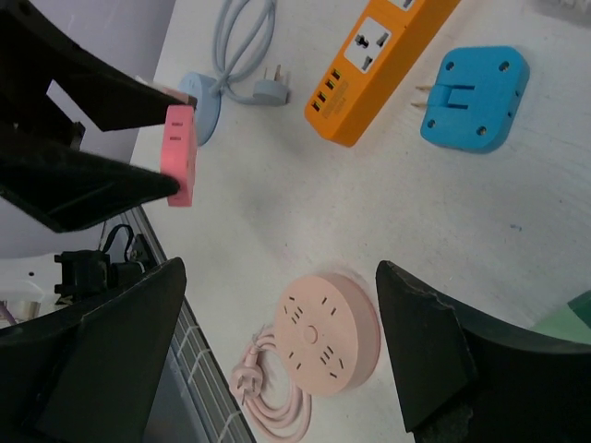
**To centre the pink plug at (179, 142) in view, should the wrist camera pan right or left?**
Left

**A person faces the camera. To push the pink plug at (179, 142) toward the blue plug at (475, 97), which way should they slide it, their left or right?**
Left

**Which of the orange power strip at (392, 31) or the pink plug at (179, 142) sits with a smaller gap to the image's lower border?**
The pink plug

**Scanning this photo from bottom to top, which of the orange power strip at (392, 31) or the pink plug at (179, 142) do you reach last?**
The orange power strip

